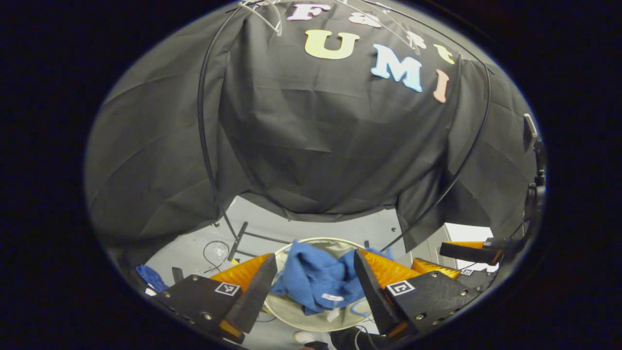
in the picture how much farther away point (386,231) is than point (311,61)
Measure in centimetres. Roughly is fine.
55 cm

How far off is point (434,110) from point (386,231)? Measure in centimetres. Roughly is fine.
114 cm

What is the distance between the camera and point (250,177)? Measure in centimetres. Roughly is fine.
111 cm

